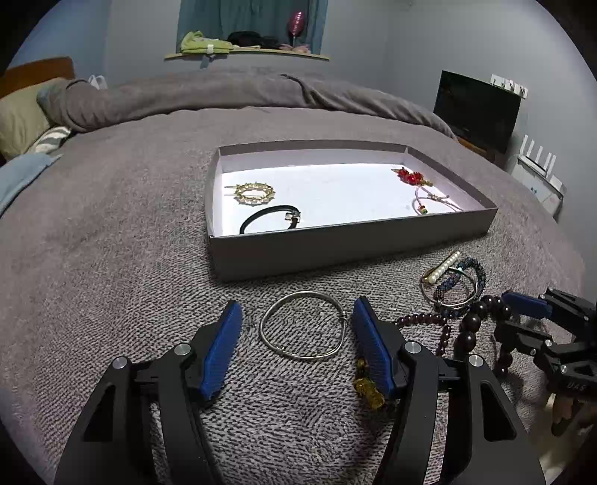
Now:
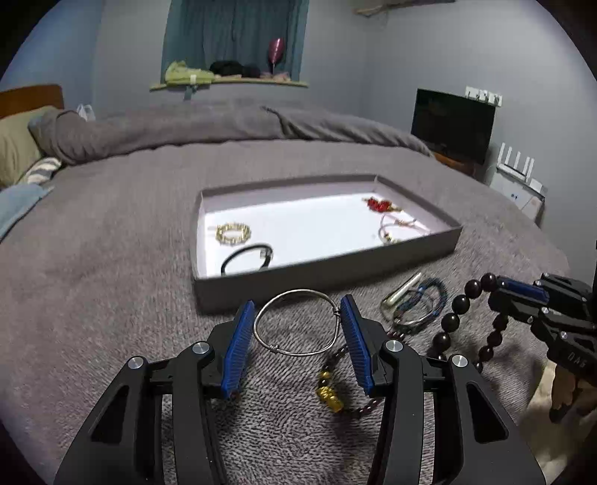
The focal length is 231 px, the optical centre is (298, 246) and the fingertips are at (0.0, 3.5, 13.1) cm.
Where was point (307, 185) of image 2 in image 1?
[333, 149]
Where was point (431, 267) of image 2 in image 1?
[468, 247]
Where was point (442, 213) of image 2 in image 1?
[476, 192]
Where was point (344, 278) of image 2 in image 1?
[379, 249]
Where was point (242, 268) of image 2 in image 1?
[264, 229]
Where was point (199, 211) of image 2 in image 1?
[216, 169]
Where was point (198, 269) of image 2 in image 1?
[214, 228]
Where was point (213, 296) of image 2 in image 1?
[229, 258]
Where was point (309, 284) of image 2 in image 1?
[341, 250]
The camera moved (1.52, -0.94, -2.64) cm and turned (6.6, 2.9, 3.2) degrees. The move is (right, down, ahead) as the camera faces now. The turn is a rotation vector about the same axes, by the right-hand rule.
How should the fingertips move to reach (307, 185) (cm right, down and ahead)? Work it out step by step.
In image 1: (333, 149)
Lens distortion: too large to triangulate
Estimated depth ≈ 33.8 cm
Right of the camera ≈ 1.4 cm
Down from the camera ≈ -9.2 cm
Offset = (right, down, depth) - fingertips = (1.4, -9.2, 33.8) - (0.0, 3.5, 13.1) = (1.4, -12.7, 20.7) cm
If I closed now, would that point be between the fingertips? no
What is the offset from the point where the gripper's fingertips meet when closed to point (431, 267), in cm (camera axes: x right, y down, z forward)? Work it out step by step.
In image 1: (468, 247)
Lens distortion: too large to triangulate
Estimated depth ≈ 21.5 cm
Right of the camera ≈ 14.2 cm
Down from the camera ≈ 2.2 cm
Offset = (right, down, depth) - fingertips = (14.2, 2.2, 21.5) - (0.0, 3.5, 13.1) = (14.2, -1.3, 8.4) cm
If I closed now, would that point be between the fingertips? no
